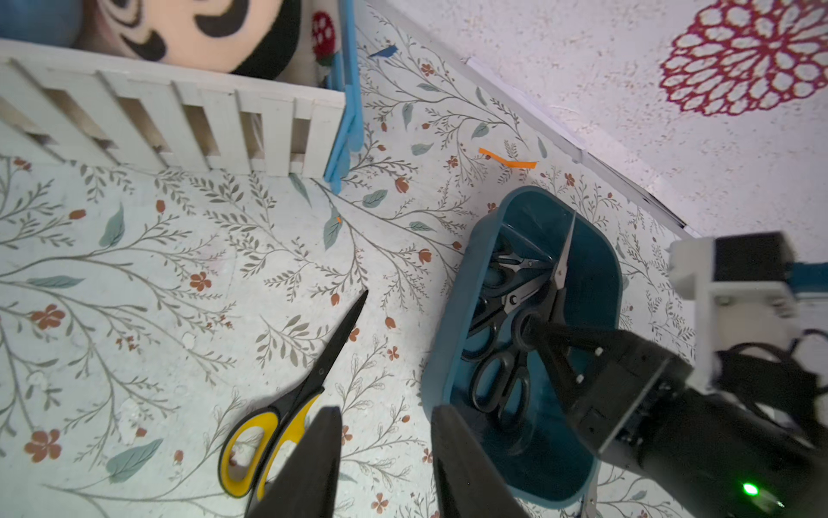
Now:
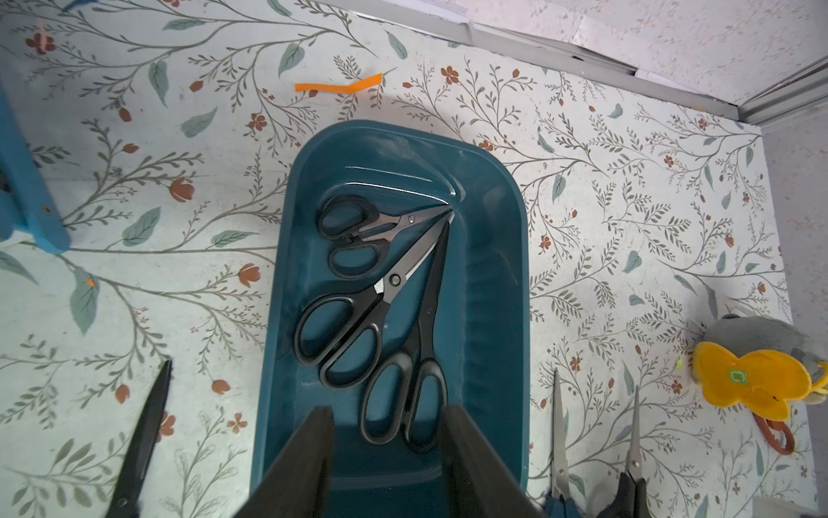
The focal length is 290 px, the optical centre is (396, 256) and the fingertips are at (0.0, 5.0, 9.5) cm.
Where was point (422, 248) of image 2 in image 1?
[533, 286]
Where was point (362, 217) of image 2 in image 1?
[501, 248]
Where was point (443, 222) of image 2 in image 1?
[548, 274]
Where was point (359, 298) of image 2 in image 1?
[490, 301]
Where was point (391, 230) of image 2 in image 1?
[516, 265]
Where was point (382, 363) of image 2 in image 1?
[493, 354]
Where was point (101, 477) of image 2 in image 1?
[308, 349]
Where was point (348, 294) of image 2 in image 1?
[484, 296]
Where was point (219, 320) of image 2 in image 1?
[400, 278]
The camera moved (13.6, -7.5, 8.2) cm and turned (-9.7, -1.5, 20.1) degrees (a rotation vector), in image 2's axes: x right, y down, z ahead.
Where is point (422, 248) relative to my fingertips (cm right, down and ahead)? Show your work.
Same point in image 1: (533, 286)
Lens distortion: small
With the camera's turn undone = (533, 286) rotated by (9.7, 1.5, -20.1) degrees = (537, 186)
Disparity in x = 537 − 422 = 115 px
Pixels from centre = 537 − 396 = 141 px
Depth = (focal length × move right − pixels from centre × move ahead) / disparity = (290 × 13.6 − 141 × 8.2) / 115 = (3944 − 1156.2) / 115 = 2787.8 / 115 = 24.2 cm
Right of the camera = (x − centre x) × depth / focal length = (422 − 396) × 24.2 / 290 = 2.2 cm
Down from the camera = (y − centre y) × depth / focal length = (248 − 256) × 24.2 / 290 = -0.7 cm
From the fingertips = (right, down, depth) − fingertips = (2.2, -0.7, 24.2) − (0.0, 5.0, 9.5) = (2.2, -5.7, 14.7) cm
Between the fingers? no
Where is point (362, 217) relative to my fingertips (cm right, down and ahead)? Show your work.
Same point in image 1: (501, 248)
Lens distortion: small
With the camera's turn undone = (501, 248) rotated by (9.7, 1.5, -20.1) degrees = (495, 160)
Disparity in x = 495 − 362 = 133 px
Pixels from centre = 495 − 396 = 99 px
Depth = (focal length × move right − pixels from centre × move ahead) / disparity = (290 × 13.6 − 99 × 8.2) / 133 = (3944 − 811.8) / 133 = 3132.2 / 133 = 23.6 cm
Right of the camera ≈ -2.8 cm
Down from the camera ≈ -3.0 cm
From the fingertips = (right, down, depth) − fingertips = (-2.8, -3.0, 23.6) − (0.0, 5.0, 9.5) = (-2.8, -8.0, 14.1) cm
Between the fingers? no
